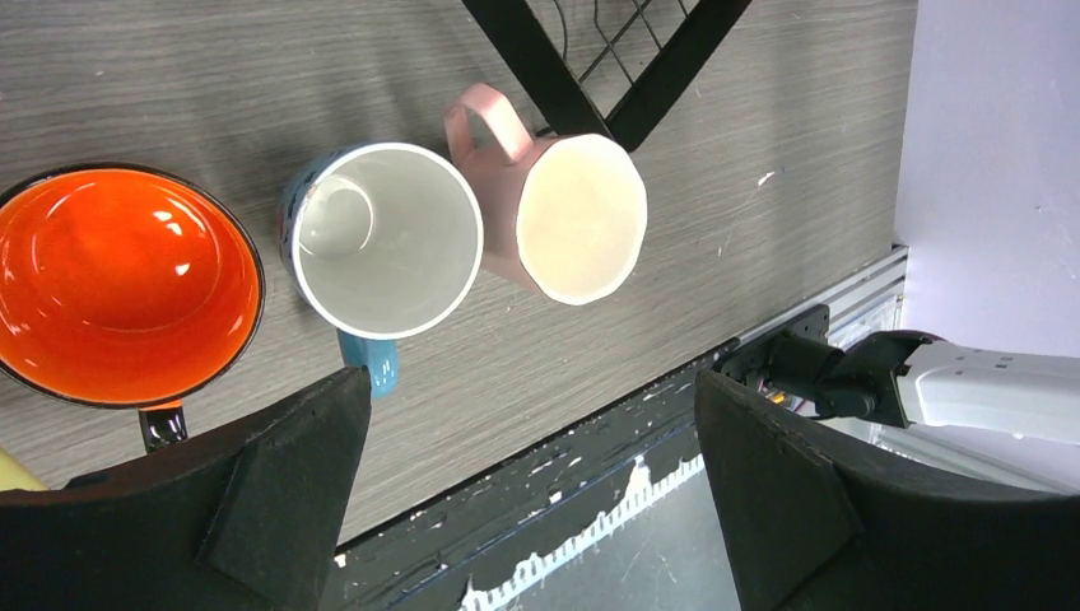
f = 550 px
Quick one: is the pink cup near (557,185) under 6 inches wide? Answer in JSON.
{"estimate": true}
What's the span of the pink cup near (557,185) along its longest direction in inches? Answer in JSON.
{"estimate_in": 4.4}
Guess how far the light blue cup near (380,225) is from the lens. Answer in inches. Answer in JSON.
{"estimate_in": 12.6}
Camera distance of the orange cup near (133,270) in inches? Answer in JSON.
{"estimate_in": 10.1}
